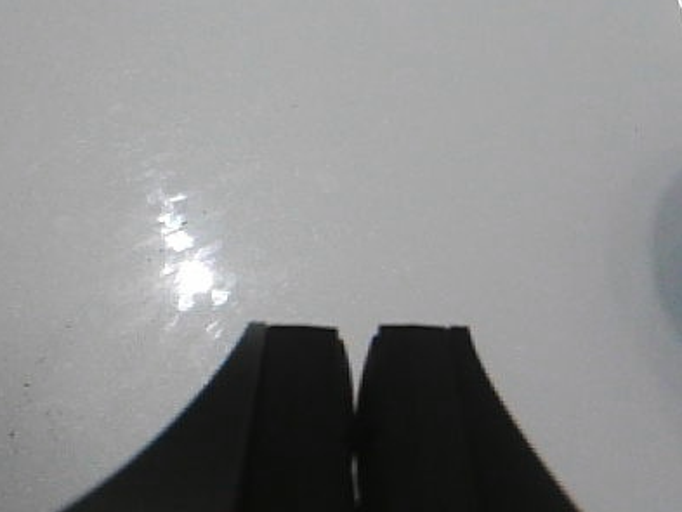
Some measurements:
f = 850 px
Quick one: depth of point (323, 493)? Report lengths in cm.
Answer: 8.5 cm
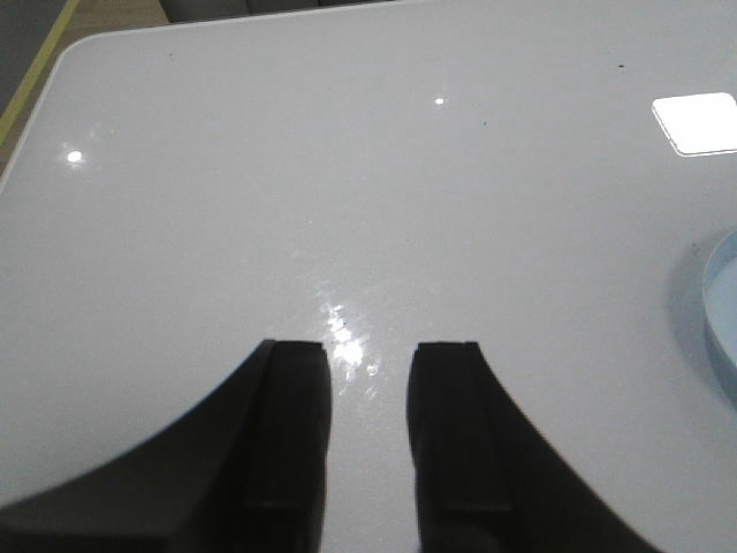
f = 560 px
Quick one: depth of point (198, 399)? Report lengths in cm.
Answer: 39.1 cm
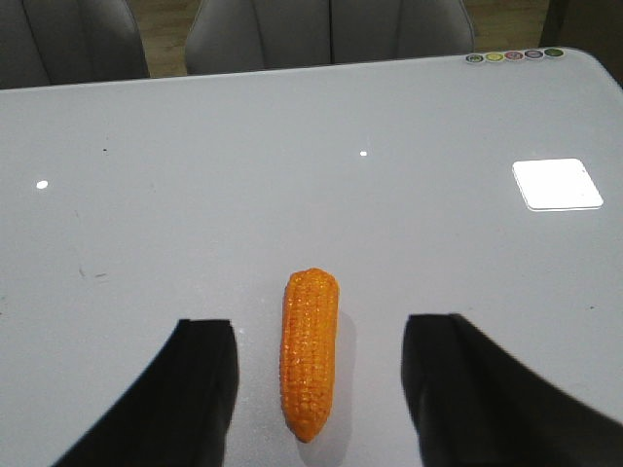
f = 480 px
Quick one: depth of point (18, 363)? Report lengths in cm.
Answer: 41.1 cm
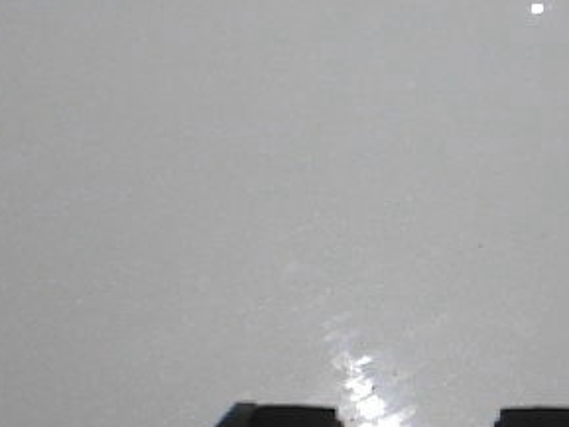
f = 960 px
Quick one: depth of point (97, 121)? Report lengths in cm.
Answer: 57.2 cm
